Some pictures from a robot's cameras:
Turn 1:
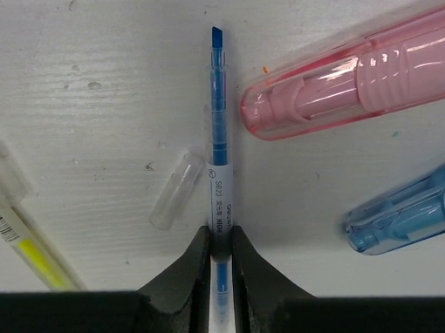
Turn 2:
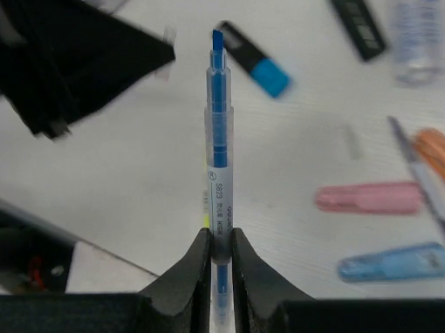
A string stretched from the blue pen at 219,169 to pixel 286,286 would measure 54 mm.
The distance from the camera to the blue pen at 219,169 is 125 mm.
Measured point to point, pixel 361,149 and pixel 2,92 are 269 mm apart.
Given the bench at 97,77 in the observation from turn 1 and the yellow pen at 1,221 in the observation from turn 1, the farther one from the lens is the yellow pen.
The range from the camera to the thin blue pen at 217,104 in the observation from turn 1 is 116 mm.
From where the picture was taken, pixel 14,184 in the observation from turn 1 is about 139 mm away.
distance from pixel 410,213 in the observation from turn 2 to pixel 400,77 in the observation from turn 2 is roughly 116 mm
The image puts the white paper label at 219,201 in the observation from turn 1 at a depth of 133 mm.
